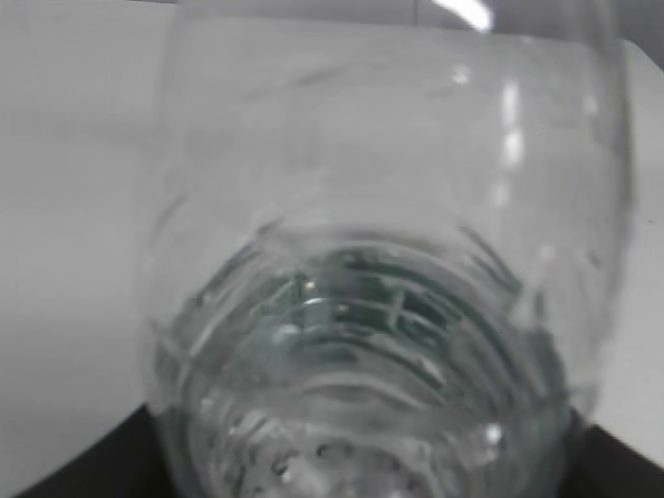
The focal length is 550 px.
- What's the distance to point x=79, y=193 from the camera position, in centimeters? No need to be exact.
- I'd say 28 centimeters.
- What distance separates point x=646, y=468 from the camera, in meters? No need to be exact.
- The depth is 0.07 meters.
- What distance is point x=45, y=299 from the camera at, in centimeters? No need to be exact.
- Its depth is about 22 centimeters.
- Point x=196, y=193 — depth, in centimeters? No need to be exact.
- Somewhere near 29 centimeters.
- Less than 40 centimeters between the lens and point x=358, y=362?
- Yes
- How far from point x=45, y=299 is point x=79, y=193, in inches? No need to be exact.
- Around 3 inches, point to point.
